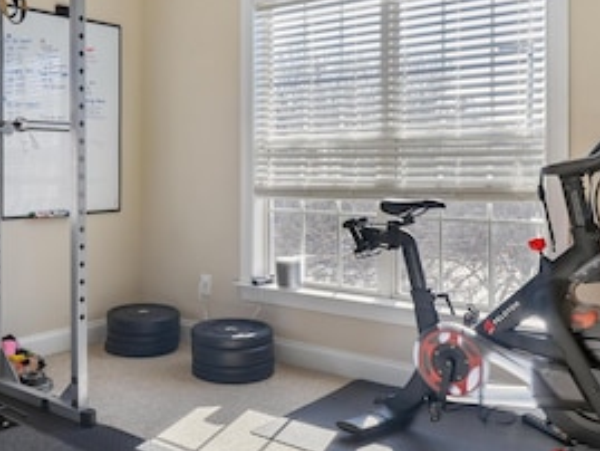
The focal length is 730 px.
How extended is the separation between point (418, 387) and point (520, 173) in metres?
1.03

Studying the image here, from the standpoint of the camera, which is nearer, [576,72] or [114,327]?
[576,72]

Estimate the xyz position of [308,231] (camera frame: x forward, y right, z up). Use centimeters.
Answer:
(408, 3, -2)

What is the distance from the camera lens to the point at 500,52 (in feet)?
11.1

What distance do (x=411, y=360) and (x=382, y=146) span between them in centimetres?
104

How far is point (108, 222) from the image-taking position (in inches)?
175

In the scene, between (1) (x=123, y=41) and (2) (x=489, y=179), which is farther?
(1) (x=123, y=41)

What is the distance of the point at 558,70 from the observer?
3222mm

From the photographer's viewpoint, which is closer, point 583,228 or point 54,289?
point 583,228

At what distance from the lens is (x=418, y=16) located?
3563 millimetres

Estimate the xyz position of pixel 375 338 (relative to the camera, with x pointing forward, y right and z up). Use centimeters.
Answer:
(382, 35, -55)

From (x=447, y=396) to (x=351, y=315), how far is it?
0.81 m

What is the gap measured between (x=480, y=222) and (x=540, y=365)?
816mm

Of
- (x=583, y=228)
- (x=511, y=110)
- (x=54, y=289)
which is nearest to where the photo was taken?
(x=583, y=228)

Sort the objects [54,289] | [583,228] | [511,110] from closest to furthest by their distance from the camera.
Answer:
[583,228]
[511,110]
[54,289]

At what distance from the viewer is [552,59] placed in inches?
128

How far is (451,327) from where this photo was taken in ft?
10.2

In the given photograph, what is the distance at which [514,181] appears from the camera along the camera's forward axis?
3.40m

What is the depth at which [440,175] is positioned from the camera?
3.57m

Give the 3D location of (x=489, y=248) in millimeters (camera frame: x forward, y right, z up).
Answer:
(3545, 841, -90)

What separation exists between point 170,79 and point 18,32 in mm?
1026

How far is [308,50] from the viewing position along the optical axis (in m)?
3.91

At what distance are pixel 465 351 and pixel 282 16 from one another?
6.62 ft
